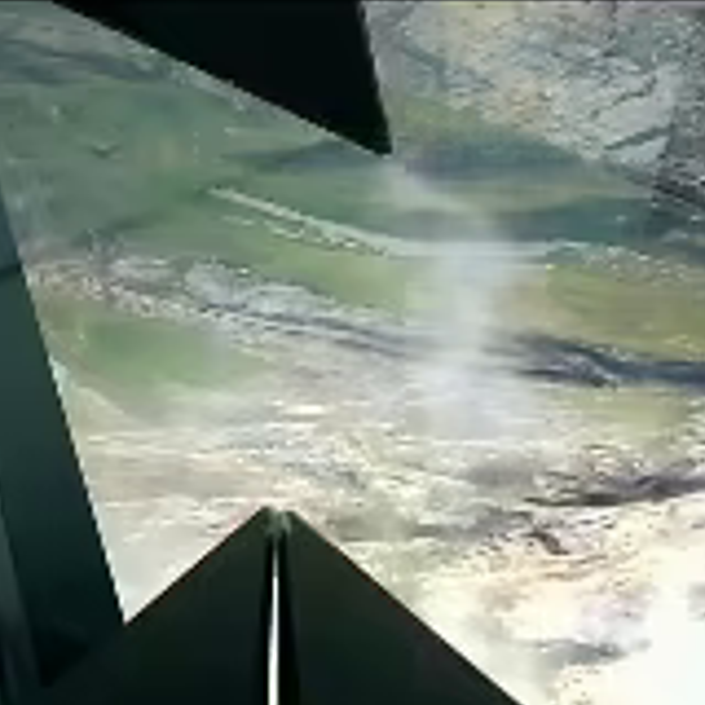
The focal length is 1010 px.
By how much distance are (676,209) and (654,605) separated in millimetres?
206

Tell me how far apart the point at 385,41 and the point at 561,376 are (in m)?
0.242

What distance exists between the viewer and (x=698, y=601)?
39.1 centimetres

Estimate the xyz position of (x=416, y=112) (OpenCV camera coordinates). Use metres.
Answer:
(0.033, -0.128, 0.554)

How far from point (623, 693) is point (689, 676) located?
26 millimetres

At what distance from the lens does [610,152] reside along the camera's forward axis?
53.3cm

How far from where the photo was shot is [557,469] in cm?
42.4

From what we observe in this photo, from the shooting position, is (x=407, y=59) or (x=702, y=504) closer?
(x=702, y=504)

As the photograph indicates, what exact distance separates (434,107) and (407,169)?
0.049 m

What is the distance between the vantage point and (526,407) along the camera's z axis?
0.442 meters

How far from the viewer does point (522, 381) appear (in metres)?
0.450

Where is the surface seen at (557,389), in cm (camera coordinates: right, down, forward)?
(8.8, 1.7, 44.7)

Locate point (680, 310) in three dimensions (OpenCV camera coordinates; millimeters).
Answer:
(147, -18, 472)

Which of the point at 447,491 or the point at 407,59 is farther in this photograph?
the point at 407,59

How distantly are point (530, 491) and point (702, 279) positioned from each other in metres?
0.141

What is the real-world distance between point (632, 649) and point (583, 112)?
0.955ft

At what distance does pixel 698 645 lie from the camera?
1.251ft

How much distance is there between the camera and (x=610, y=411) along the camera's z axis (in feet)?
1.449

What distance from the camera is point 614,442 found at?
1.419 feet

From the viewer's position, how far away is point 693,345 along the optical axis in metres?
0.461
